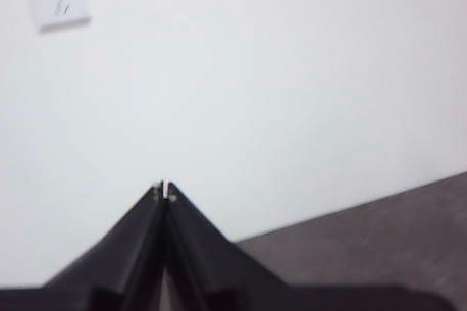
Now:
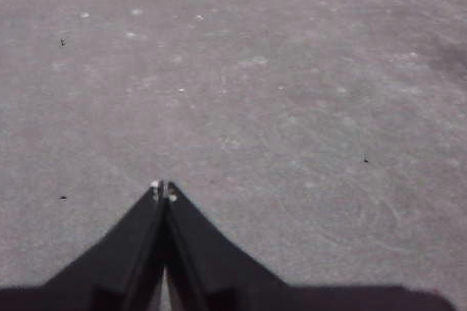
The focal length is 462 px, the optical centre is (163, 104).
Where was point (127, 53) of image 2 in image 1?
out of view
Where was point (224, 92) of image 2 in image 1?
out of view
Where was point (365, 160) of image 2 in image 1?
out of view
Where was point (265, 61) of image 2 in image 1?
out of view
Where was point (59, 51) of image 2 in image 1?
out of view
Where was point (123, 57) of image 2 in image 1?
out of view
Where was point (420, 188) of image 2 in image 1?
out of view
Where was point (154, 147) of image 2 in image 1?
out of view
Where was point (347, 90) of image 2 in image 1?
out of view
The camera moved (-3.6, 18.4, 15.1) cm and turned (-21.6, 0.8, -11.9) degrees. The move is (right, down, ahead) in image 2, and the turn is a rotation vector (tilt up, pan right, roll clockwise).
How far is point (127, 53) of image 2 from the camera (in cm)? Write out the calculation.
In image 1: out of view, so can't triangulate
Estimated depth ≈ 50.0 cm
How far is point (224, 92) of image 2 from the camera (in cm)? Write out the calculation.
In image 1: out of view, so can't triangulate
Estimated depth ≈ 43.4 cm
